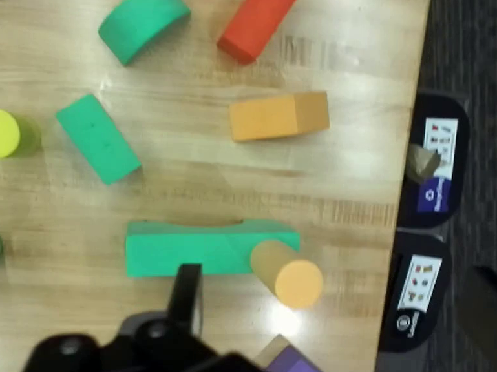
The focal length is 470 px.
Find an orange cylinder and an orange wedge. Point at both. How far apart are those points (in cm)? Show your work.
Orange cylinder: pixel (298, 283), depth: about 34.7 cm
Orange wedge: pixel (278, 116), depth: about 43.5 cm
Gap across the image: about 14.4 cm
Depth gap = 43.5 - 34.7 = 8.8 cm
Distance = sqrt(gap across the image^2 + depth gap^2) = sqrt(14.4^2 + 8.8^2) = 16.9 cm
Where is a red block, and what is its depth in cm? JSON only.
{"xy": [254, 26], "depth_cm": 41.6}
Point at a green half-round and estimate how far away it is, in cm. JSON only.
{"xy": [142, 24], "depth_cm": 39.5}
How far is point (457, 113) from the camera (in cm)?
102.4
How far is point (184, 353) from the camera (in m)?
0.104
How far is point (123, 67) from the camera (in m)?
0.437
